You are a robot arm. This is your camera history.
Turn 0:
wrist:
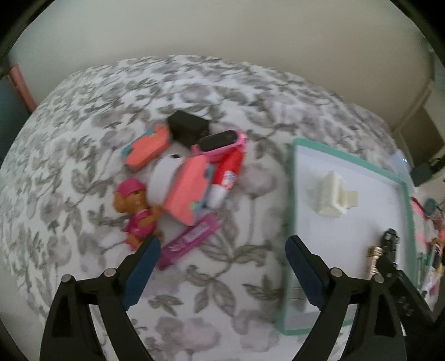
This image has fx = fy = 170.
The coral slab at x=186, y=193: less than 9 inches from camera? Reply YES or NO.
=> YES
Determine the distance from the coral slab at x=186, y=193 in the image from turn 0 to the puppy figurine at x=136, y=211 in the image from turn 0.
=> 2.2 inches
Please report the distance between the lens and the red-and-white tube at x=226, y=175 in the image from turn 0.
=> 7.1 inches
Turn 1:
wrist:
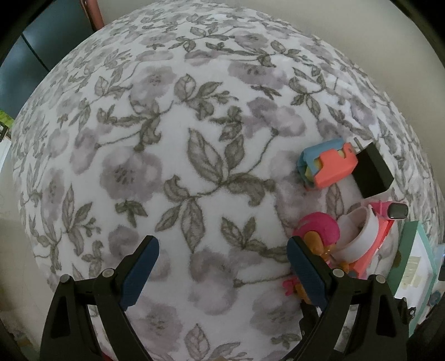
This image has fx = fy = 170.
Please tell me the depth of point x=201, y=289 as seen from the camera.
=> 5.0 inches
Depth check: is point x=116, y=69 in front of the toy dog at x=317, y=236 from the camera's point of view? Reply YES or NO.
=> NO
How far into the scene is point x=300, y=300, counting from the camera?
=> 5.0 inches
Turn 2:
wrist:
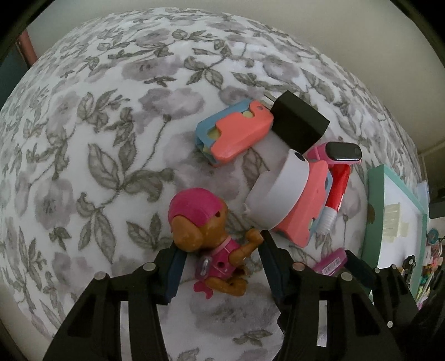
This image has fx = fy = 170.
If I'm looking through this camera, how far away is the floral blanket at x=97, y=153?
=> 4.9 inches
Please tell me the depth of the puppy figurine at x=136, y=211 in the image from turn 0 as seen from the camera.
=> 6.0 inches
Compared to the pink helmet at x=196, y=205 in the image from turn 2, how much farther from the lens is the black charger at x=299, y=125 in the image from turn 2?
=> 1.3 inches
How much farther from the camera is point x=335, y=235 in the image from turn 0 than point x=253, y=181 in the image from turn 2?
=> 1.3 inches
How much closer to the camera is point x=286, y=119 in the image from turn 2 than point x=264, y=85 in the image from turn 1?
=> 1.5 inches
